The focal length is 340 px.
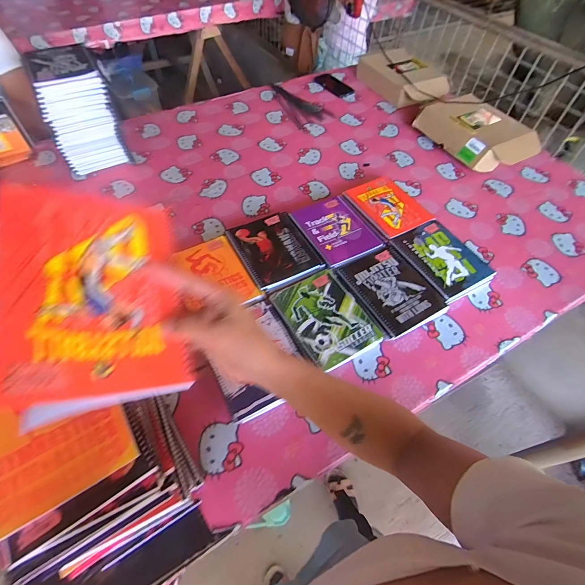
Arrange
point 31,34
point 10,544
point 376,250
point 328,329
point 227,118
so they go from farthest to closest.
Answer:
point 31,34, point 227,118, point 376,250, point 328,329, point 10,544

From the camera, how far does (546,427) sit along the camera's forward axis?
5.354 ft

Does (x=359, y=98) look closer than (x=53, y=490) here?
No

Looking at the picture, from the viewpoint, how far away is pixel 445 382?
26.84 inches

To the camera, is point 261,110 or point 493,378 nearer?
point 261,110

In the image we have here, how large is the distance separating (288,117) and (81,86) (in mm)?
644

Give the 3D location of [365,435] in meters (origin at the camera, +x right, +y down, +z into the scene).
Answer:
(0.083, 0.163, 0.391)

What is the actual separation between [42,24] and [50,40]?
0.676 feet

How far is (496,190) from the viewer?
1067mm

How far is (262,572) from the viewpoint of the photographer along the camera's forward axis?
4.054 ft

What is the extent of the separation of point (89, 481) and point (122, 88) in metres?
2.383

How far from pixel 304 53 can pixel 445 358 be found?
2030 mm

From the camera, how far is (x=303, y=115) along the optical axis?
1.244m

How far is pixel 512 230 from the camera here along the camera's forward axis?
0.960 metres

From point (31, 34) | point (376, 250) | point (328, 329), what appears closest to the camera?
point (328, 329)

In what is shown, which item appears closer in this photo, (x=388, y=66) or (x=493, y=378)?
(x=388, y=66)

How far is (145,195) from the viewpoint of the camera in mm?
965

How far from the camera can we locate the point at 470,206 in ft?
3.280

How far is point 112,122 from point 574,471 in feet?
7.495

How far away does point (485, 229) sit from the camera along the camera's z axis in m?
0.956

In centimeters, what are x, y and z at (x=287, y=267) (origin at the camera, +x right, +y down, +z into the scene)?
(-1.1, -5.8, 78.2)

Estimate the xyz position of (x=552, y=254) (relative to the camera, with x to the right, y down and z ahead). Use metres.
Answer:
(0.703, -0.104, 0.928)

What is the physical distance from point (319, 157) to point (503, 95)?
2.649ft
